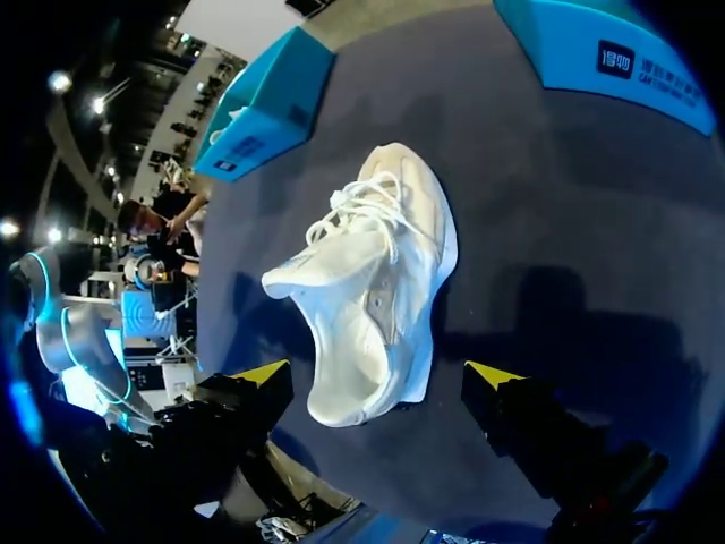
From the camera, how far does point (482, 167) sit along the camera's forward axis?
0.737 feet

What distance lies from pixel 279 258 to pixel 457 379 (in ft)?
1.121

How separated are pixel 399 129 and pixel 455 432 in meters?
0.389

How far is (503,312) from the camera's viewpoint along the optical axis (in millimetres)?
209

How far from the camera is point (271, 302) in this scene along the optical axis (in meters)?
0.405

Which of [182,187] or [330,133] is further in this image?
[182,187]

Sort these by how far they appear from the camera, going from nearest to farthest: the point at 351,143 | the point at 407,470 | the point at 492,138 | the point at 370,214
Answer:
1. the point at 370,214
2. the point at 492,138
3. the point at 407,470
4. the point at 351,143

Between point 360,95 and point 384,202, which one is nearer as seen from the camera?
point 384,202

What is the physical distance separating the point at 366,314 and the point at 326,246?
0.051 m

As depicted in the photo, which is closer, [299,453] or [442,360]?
[442,360]

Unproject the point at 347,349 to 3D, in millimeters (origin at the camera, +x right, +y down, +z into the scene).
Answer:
(-29, 67, 218)

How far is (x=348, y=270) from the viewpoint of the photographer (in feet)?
0.446

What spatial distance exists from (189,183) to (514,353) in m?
6.096

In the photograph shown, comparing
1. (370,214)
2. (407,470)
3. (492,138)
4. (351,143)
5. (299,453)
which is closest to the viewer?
(370,214)

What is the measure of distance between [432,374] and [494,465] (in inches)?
5.67

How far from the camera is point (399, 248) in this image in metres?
0.183

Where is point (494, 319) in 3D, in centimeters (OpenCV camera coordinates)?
(11.5, 4.0, 21.3)

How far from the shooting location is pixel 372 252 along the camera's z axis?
156mm

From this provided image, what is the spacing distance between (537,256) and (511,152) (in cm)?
11.9

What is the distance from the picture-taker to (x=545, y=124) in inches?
7.09

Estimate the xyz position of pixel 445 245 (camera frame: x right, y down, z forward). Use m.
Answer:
(0.064, -0.032, 0.220)

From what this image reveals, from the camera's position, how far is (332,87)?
1.220ft

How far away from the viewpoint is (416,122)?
0.270 meters
